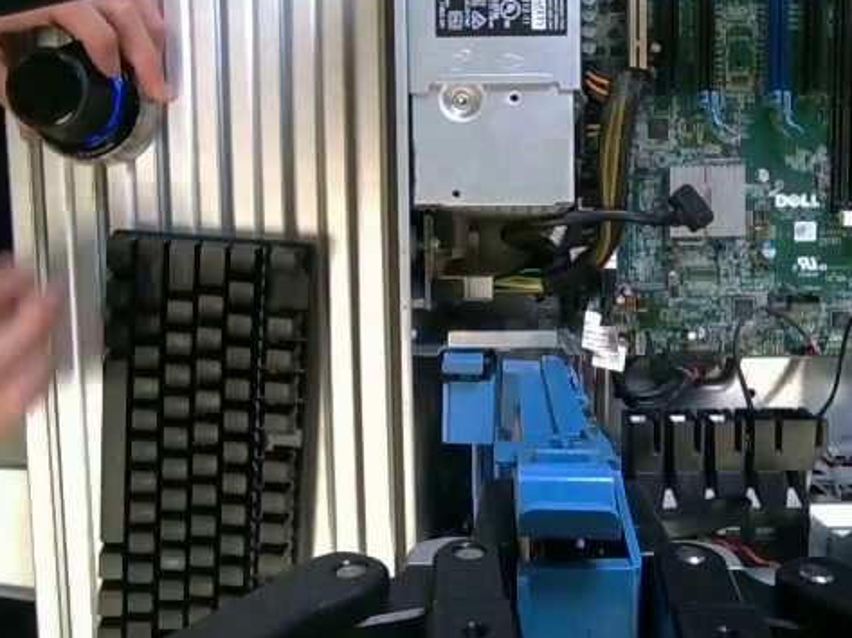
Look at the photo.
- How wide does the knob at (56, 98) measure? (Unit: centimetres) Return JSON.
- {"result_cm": 5.5}
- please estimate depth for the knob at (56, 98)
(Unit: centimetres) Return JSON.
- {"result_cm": 39.1}
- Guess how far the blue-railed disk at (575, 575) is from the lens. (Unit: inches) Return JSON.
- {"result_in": 4.4}
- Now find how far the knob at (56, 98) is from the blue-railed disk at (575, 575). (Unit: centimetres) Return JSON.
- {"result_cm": 41.5}
